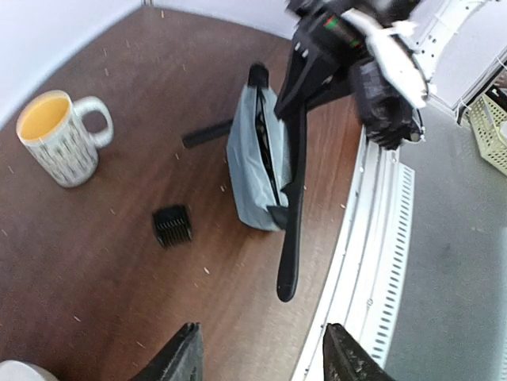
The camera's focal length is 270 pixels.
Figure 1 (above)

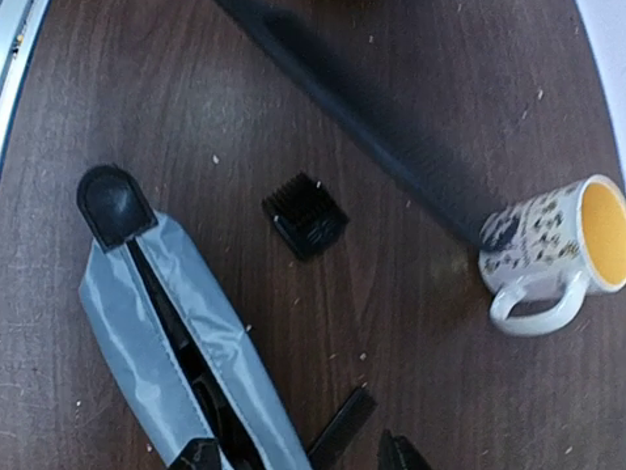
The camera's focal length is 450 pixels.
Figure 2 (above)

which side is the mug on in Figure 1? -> left
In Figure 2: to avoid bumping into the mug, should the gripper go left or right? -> left
